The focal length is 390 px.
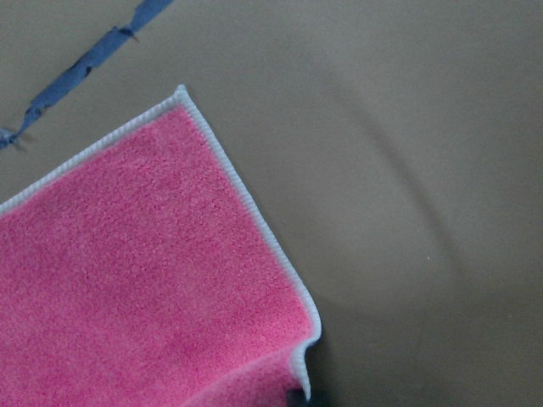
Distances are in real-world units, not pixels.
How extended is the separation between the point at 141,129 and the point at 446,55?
16.7 centimetres

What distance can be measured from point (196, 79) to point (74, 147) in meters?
0.081

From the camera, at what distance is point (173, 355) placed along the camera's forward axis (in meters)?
0.233

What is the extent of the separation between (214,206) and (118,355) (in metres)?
0.109

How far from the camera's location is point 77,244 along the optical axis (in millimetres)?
228

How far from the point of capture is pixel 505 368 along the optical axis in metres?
0.219

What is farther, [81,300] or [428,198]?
[81,300]

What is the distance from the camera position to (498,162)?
206mm

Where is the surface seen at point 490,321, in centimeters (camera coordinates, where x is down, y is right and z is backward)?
(6.6, 12.0, -21.6)

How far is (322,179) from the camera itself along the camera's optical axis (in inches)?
8.45

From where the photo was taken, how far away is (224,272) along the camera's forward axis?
0.224 m

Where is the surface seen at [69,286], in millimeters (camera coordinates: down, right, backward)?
(50, -120, -231)

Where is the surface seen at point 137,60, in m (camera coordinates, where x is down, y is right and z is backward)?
(-0.078, -0.074, -0.215)

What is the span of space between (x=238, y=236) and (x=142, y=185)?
6.1 cm

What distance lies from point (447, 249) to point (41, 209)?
0.230 metres

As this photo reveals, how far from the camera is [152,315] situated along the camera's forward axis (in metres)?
0.231

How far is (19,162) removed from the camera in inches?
8.95

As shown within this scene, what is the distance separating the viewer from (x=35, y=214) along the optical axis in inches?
8.95

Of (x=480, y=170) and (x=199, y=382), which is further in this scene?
(x=199, y=382)

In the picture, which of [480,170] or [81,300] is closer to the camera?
[480,170]

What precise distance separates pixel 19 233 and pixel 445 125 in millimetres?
247
